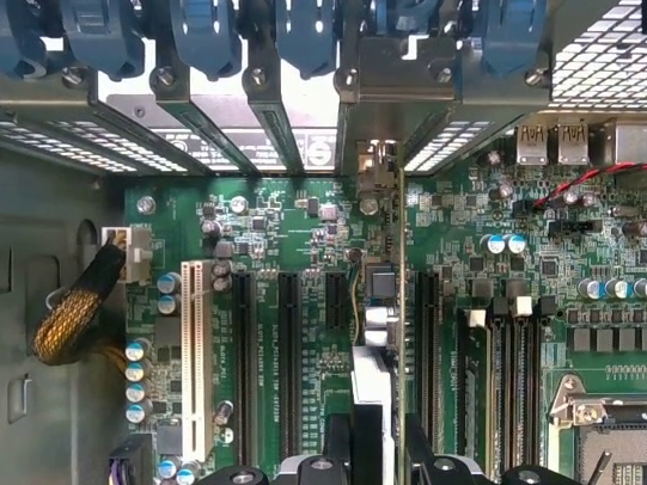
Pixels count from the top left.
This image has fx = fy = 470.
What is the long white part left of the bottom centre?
A white expansion slot
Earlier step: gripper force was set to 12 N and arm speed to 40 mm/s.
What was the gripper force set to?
12 N
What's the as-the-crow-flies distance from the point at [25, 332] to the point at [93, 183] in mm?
70mm
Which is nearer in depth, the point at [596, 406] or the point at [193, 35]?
the point at [193, 35]
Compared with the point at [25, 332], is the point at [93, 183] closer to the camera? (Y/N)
N
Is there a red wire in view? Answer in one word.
Yes
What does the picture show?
A robot gripper is reaching down into an open computer case, over a green circuit board with several expansion slots.
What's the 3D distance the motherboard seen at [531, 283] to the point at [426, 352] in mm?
58mm
